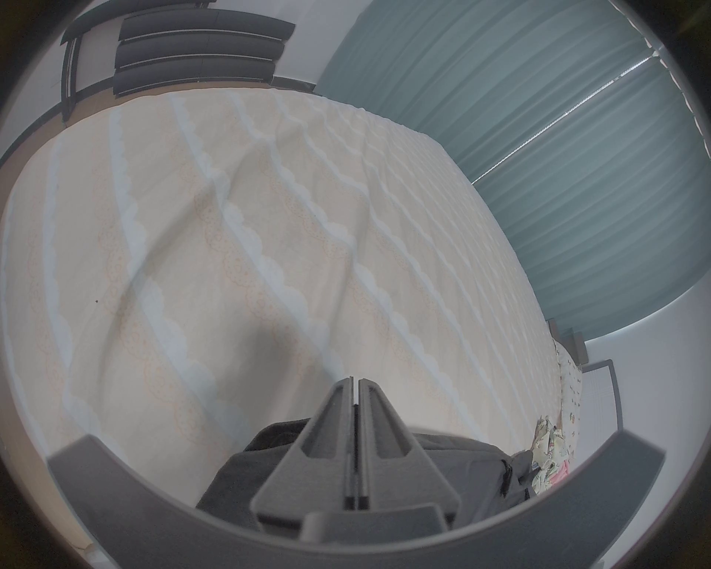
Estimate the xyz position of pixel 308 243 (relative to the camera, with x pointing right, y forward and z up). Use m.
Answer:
(-0.039, 0.160, 0.035)

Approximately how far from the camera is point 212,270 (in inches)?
4.29

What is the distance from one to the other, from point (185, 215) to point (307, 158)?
164 millimetres

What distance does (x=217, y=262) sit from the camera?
0.370 feet

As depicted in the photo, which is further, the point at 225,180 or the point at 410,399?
the point at 410,399

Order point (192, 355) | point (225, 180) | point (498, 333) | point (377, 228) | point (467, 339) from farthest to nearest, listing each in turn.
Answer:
point (498, 333), point (467, 339), point (377, 228), point (225, 180), point (192, 355)

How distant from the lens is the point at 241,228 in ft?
0.432

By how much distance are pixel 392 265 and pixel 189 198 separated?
19.9 cm

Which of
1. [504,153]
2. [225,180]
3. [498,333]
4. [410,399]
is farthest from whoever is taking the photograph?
[504,153]

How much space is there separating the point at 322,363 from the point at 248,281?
0.076 metres

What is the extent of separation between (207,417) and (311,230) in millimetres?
158

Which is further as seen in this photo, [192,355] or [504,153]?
[504,153]

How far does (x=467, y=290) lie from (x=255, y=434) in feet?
1.097

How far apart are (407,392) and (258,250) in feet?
0.573

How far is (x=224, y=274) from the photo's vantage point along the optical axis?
0.372 ft

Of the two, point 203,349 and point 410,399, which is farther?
point 410,399

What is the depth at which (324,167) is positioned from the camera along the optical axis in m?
0.220

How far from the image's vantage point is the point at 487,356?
267mm

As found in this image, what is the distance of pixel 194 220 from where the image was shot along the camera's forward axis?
108mm

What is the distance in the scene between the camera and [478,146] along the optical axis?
100.4 centimetres

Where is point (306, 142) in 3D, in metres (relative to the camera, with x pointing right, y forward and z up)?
(-0.065, 0.222, 0.193)

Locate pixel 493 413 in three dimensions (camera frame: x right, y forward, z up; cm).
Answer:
(22.5, 22.9, -20.8)

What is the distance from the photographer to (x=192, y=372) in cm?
8.2
